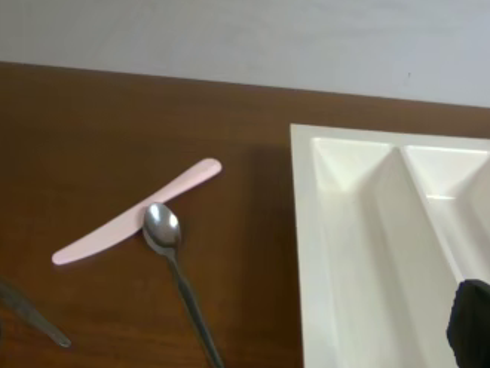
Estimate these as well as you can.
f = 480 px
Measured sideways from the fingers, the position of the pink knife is 3.2 in to the left.
